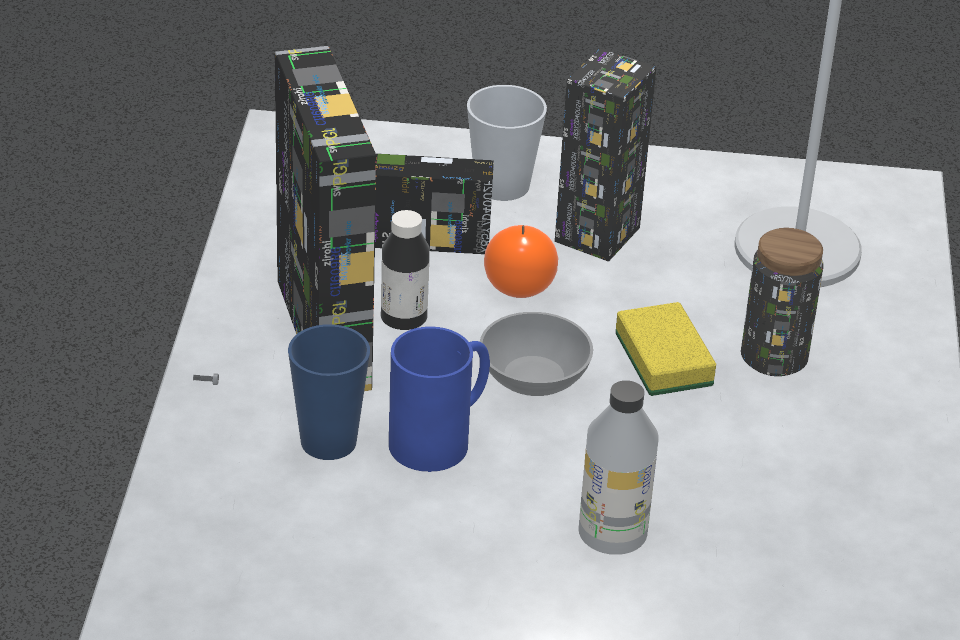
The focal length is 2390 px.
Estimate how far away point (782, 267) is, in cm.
231.6
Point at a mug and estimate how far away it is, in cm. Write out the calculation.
Location: (433, 397)
Opposite edges: (437, 470), (440, 327)
Size in pixels = √((440 - 437)² + (470 - 327)²) = 143 px
Real size ≈ 13.5 cm
Depth = focal length · real size / size in pixels = 2390 · 13.5 / 143 = 225.6 cm
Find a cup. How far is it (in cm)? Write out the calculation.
Location: (507, 135)
Opposite edges: (507, 85), (507, 200)
Size in pixels = 200 - 85 = 115 px
Real size ≈ 12.6 cm
Depth = focal length · real size / size in pixels = 2390 · 12.6 / 115 = 261.9 cm
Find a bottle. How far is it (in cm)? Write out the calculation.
Location: (618, 473)
Opposite edges: (584, 463), (654, 471)
Size in pixels = √((654 - 584)² + (471 - 463)²) = 70 px
Real size ≈ 6.3 cm
Depth = focal length · real size / size in pixels = 2390 · 6.3 / 70 = 215.1 cm
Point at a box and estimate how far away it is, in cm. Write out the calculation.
Location: (604, 153)
Opposite edges: (592, 255), (613, 52)
Size in pixels = √((613 - 592)² + (255 - 52)²) = 204 px
Real size ≈ 22.0 cm
Depth = focal length · real size / size in pixels = 2390 · 22.0 / 204 = 257.7 cm
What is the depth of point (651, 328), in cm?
240.8
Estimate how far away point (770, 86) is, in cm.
422.5
